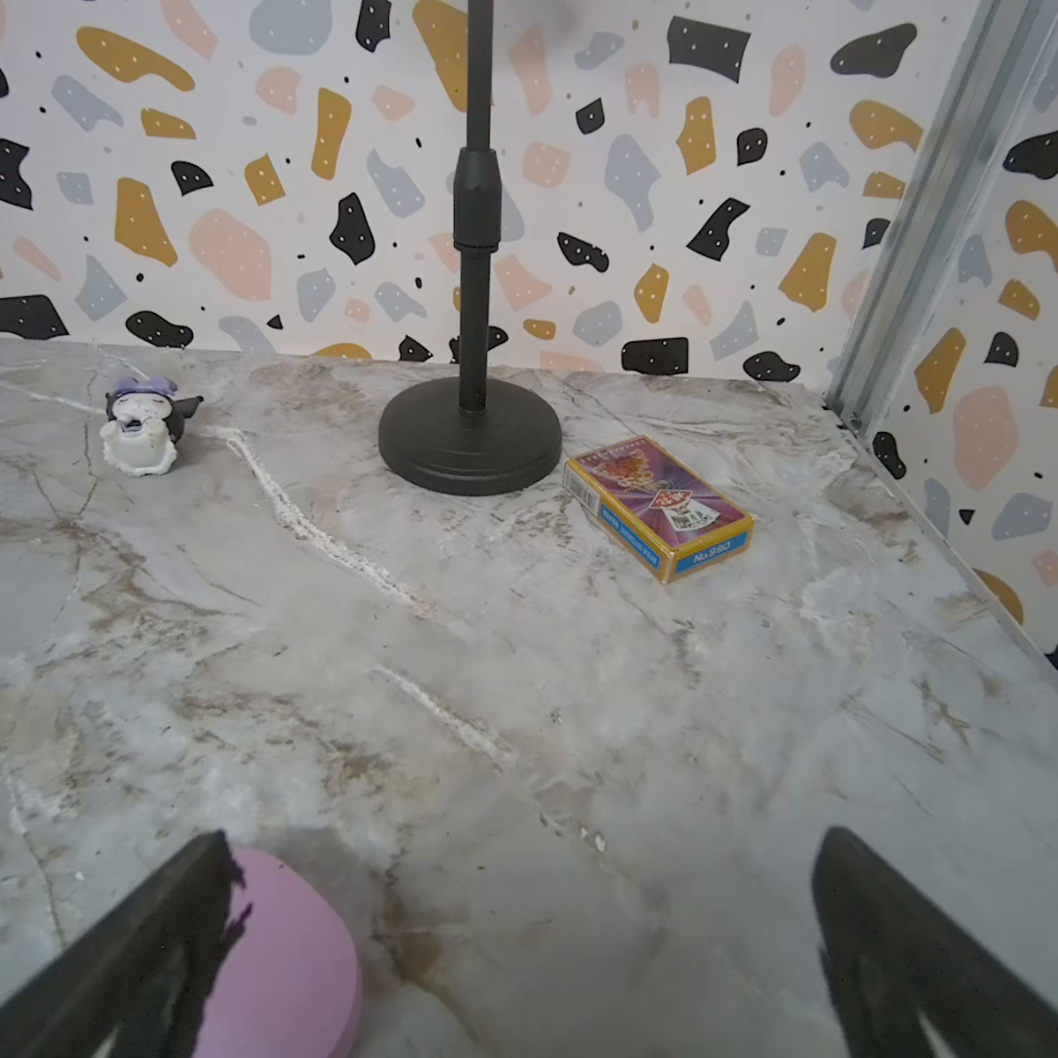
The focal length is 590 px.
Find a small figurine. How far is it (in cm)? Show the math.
Position in the image: (141, 431)
Endpoints: (121, 470), (162, 377)
Size in pixels = sqrt((162 - 121)^2 + (470 - 377)^2) = 102 px
True size ≈ 5.5 cm
Distance from the camera = focal length * true size / size in pixels = 590 * 5.5 / 102 = 31.8 cm
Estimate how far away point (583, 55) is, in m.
0.38
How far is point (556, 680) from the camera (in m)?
0.24
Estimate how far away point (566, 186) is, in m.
0.42
